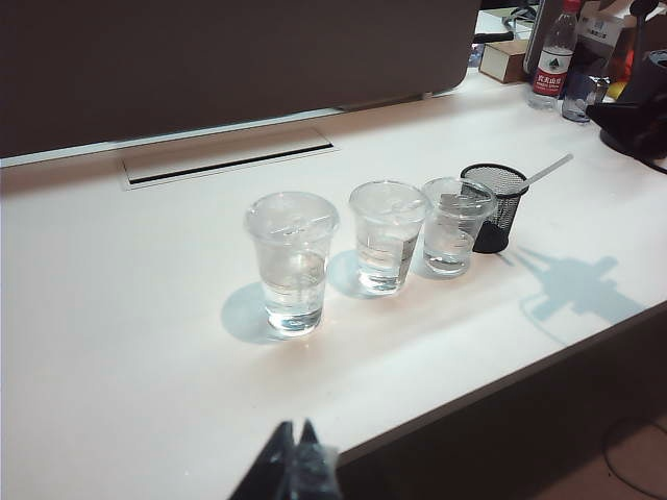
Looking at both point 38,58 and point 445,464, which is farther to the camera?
point 445,464

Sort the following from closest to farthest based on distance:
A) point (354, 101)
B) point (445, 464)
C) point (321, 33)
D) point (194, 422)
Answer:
point (194, 422) < point (321, 33) < point (354, 101) < point (445, 464)

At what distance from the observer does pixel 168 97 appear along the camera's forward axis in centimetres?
86.4

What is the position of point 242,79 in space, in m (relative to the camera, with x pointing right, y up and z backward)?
(-0.191, 0.327, -0.905)

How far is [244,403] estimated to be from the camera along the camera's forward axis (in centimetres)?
47.5

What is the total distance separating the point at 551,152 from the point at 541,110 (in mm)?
221

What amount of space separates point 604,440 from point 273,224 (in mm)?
1145

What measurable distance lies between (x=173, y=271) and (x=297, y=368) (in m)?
0.23

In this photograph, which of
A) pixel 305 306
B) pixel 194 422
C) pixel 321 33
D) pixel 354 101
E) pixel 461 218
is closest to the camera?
pixel 194 422

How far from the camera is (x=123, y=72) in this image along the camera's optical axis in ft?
2.64

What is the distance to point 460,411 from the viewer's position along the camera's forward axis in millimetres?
500

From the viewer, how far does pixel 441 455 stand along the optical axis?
1.15m

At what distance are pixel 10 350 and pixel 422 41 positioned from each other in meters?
0.93

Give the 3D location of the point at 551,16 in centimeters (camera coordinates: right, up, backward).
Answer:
(49.1, 55.2, -111.6)

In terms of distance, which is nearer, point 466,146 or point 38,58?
point 38,58

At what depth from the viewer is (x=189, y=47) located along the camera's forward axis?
82.7cm

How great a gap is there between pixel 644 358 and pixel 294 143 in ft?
3.99

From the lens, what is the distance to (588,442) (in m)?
1.19

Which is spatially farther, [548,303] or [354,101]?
[354,101]

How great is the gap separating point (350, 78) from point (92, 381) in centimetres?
77.2

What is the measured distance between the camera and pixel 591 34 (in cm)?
115.7

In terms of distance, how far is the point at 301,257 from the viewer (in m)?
0.47

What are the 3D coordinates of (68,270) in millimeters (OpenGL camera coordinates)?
(-357, -25, -620)
